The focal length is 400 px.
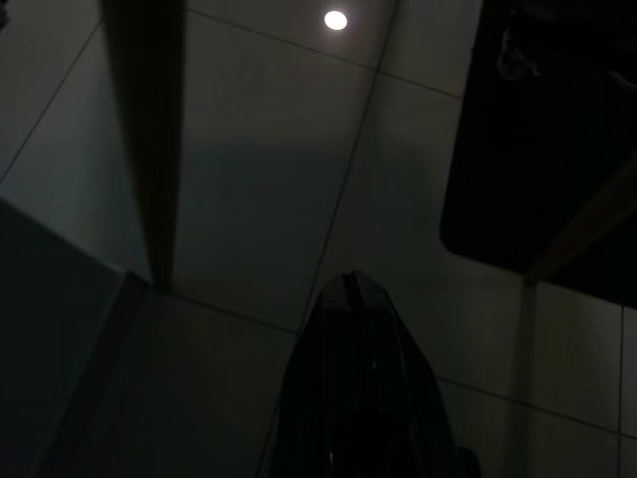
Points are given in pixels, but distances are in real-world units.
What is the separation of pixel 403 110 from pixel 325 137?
18.7 centimetres

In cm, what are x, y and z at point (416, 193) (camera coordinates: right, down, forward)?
(19.8, -9.5, 81.2)

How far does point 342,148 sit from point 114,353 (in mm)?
555

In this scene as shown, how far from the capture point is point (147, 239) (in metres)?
0.500

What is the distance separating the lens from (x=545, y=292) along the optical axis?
30.95 inches

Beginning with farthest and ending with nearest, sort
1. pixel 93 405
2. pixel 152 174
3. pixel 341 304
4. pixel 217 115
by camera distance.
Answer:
pixel 217 115, pixel 93 405, pixel 152 174, pixel 341 304

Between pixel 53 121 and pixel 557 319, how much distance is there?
3.466 ft

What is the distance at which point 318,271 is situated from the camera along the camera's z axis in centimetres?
74.2

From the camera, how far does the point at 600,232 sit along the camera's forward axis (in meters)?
0.579

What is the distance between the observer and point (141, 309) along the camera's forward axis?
0.660 metres

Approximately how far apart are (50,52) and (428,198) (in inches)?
32.61

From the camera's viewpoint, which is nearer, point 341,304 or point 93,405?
point 341,304

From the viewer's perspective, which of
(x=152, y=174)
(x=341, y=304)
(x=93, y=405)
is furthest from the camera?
(x=93, y=405)

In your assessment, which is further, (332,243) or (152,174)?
(332,243)

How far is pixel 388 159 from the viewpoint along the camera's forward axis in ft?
2.712

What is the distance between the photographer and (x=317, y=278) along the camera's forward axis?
2.420 ft

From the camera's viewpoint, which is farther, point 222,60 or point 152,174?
point 222,60

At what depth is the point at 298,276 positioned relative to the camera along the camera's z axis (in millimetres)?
734

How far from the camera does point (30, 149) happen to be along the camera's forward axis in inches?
29.19

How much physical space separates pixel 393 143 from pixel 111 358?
2.136ft

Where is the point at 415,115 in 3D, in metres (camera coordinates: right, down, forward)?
(0.209, -0.271, 0.861)

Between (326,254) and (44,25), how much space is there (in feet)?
2.487

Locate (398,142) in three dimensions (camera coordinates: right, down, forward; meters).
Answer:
(0.167, -0.205, 0.839)
